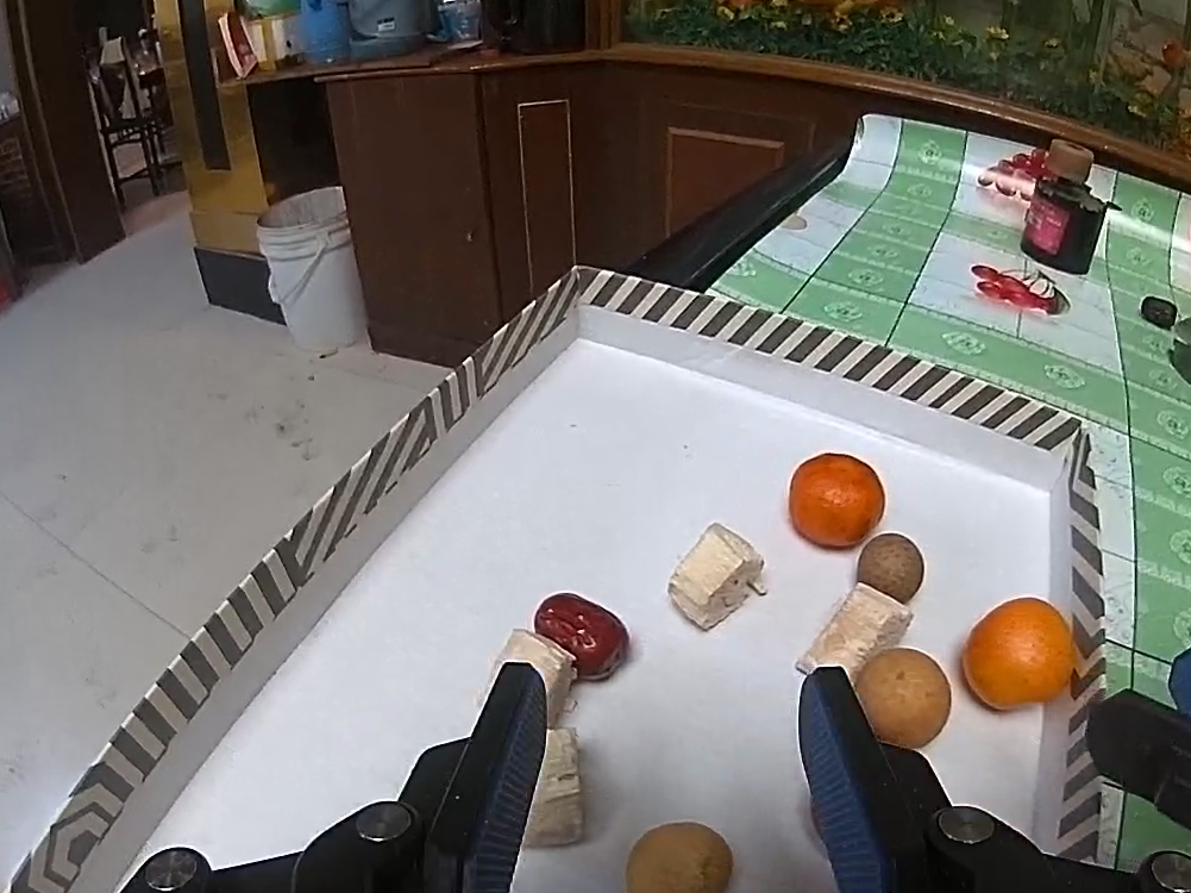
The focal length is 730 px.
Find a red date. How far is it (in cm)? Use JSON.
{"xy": [581, 635], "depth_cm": 19.5}
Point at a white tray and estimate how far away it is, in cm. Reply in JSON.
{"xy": [798, 403], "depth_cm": 29.7}
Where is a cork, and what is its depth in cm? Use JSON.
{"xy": [1070, 160], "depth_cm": 41.2}
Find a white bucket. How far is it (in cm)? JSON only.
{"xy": [311, 266], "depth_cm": 157.0}
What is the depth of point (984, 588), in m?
0.237
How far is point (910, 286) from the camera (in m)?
0.413
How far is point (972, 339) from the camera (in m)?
0.369
